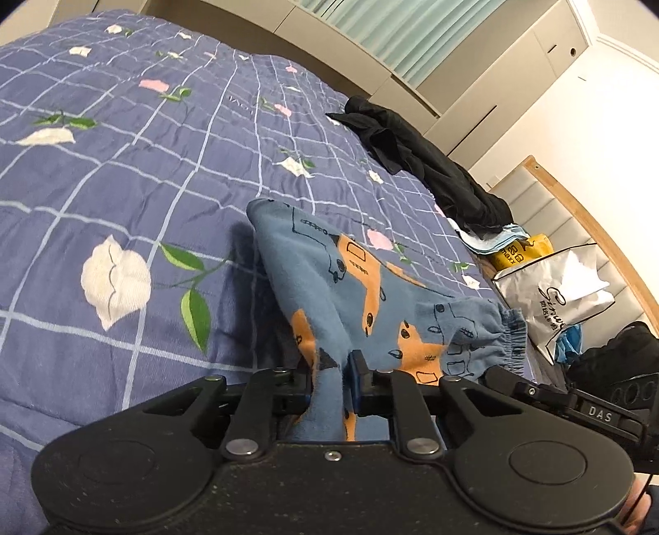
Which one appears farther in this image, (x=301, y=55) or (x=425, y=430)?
(x=301, y=55)

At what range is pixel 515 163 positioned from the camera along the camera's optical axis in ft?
5.84

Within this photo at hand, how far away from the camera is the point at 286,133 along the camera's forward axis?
0.45m

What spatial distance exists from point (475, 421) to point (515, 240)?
116.4 centimetres

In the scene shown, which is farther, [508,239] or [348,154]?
[508,239]

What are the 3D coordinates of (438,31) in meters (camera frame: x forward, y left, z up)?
(1.574, -0.764, 1.841)

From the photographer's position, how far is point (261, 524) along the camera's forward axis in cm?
3.9

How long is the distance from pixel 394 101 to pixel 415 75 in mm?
591

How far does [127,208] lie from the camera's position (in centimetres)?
15.9

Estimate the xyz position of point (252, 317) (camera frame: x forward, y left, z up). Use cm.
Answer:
(17.3, 4.6, -1.9)

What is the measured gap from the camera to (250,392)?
8.6 cm

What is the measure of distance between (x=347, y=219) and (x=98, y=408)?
0.30 meters

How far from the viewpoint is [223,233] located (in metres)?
0.20

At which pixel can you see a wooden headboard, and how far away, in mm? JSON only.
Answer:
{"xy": [584, 217], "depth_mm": 1217}

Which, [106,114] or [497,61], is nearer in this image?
[106,114]

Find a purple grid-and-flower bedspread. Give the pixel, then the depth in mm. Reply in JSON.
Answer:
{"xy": [123, 173], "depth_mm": 174}

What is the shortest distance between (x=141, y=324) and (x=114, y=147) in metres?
0.16

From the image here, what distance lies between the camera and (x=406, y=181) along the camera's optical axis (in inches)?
27.23

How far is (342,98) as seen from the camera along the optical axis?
1017mm
